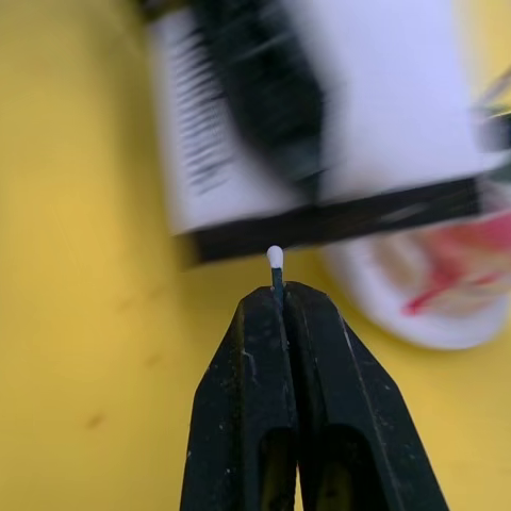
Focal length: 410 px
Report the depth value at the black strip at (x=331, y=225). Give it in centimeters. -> 10.8 cm.
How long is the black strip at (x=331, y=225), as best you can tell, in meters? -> 0.082 m.
